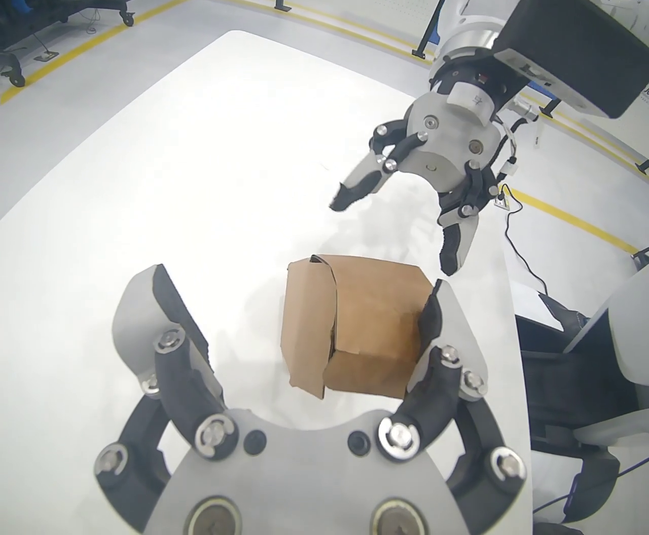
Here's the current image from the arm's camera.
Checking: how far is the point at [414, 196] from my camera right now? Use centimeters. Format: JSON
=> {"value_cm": 37.0}
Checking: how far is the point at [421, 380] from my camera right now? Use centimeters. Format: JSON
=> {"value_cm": 7.5}
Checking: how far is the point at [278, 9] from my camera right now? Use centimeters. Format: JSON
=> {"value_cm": 222.5}
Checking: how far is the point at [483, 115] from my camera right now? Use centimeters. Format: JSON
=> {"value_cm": 17.1}
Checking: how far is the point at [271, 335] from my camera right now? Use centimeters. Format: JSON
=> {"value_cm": 22.5}
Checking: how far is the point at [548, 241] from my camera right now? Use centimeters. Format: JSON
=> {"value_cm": 134.2}
